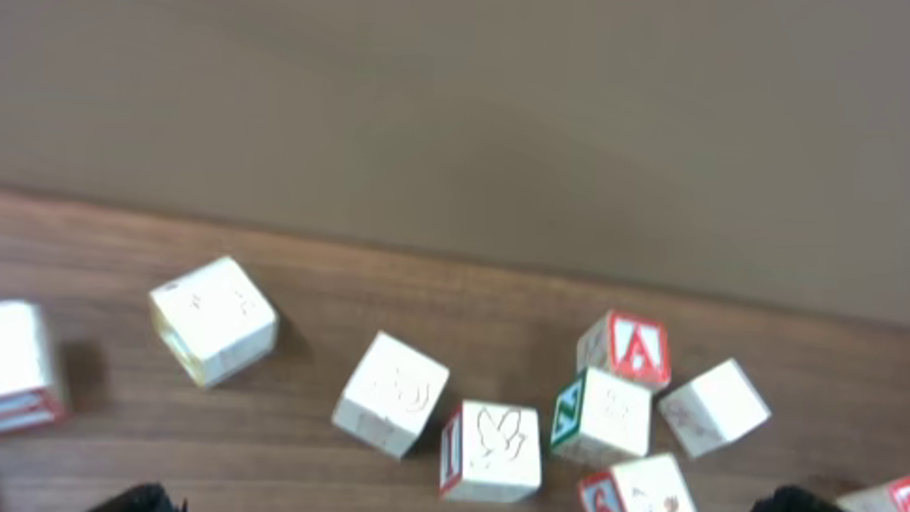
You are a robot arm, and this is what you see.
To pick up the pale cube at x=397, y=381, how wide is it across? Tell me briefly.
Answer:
It's about 0.030 metres across.
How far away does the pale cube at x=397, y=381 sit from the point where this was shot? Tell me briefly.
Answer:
Its depth is about 0.216 metres.
